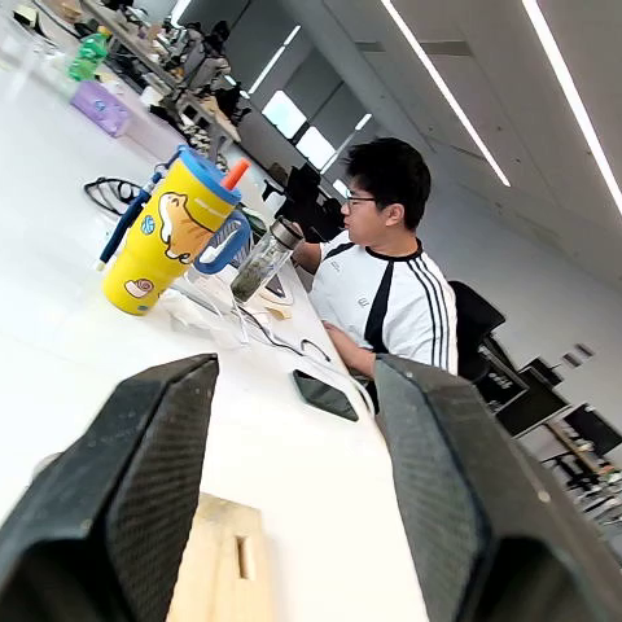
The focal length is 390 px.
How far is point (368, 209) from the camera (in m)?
1.026
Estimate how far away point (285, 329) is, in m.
0.807
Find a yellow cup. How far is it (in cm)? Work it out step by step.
Position in the image: (188, 206)
Edges: (138, 313), (221, 182)
Apparent size = √((221 - 138)² + (313 - 182)²) = 155 px
Actual size ≈ 19.6 cm
Distance from the camera = focal length × actual size / apparent size = 390 × 19.6 / 155 = 49.3 cm
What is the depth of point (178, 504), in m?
0.073
